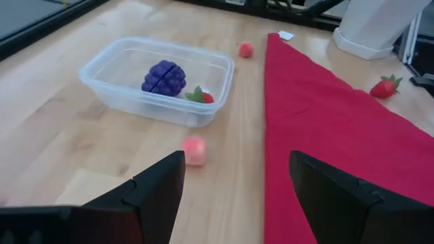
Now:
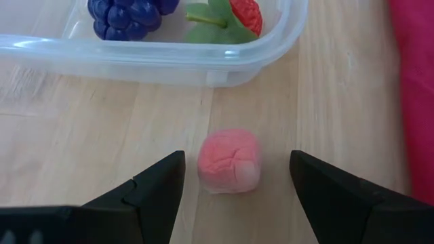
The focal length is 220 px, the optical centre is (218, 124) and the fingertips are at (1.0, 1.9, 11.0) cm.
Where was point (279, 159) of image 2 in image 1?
[214, 161]
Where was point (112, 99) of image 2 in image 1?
[138, 126]
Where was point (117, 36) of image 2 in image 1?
[156, 92]
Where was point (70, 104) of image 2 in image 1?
[115, 124]
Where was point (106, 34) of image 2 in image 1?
[152, 90]
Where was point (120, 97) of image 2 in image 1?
[143, 125]
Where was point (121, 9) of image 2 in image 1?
[164, 82]
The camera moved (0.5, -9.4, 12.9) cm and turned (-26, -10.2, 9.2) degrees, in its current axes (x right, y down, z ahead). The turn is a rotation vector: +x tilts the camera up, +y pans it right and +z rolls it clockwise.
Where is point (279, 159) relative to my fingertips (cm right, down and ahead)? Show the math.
Same point in image 1: (214, 161)
Lens distortion: small
With the camera's turn undone = (214, 161) rotated by (26, 10.2, -9.2) degrees = (252, 56)
Disparity in y = 56 - 159 = -103 px
Pixels from centre = 56 - 124 = -68 px
Depth = (focal length * move down - pixels from centre * move ahead) / disparity = (220 * (-9.4) - (-68) * 12.9) / (-103) = (-2068 - (-877.2)) / (-103) = -1190.8 / (-103) = 11.6 cm
Right of the camera = (x - centre x) * depth / focal length = (279 - 218) * 11.6 / 220 = 3.2 cm
Down from the camera = (y - centre y) * depth / focal length = (159 - 124) * 11.6 / 220 = 1.8 cm
From the fingertips = (right, down, depth) - fingertips = (3.2, 1.8, 11.6) - (1.0, 1.9, 11.0) = (2.2, -0.1, 0.6) cm
Is that point where the fingertips would close? maybe
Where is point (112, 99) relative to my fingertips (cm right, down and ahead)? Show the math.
Same point in image 1: (138, 126)
Lens distortion: small
With the camera's turn undone = (138, 126) rotated by (26, 10.2, -9.2) degrees = (168, 33)
Disparity in y = 33 - 99 = -66 px
Pixels from centre = 33 - 124 = -91 px
Depth = (focal length * move down - pixels from centre * move ahead) / disparity = (220 * (-9.4) - (-91) * 12.9) / (-66) = (-2068 - (-1173.9)) / (-66) = -894.1 / (-66) = 13.5 cm
Right of the camera = (x - centre x) * depth / focal length = (112 - 218) * 13.5 / 220 = -6.5 cm
Down from the camera = (y - centre y) * depth / focal length = (99 - 124) * 13.5 / 220 = -1.5 cm
From the fingertips = (right, down, depth) - fingertips = (-6.5, -1.5, 13.5) - (1.0, 1.9, 11.0) = (-7.5, -3.4, 2.5) cm
Is that point where the fingertips would close? no
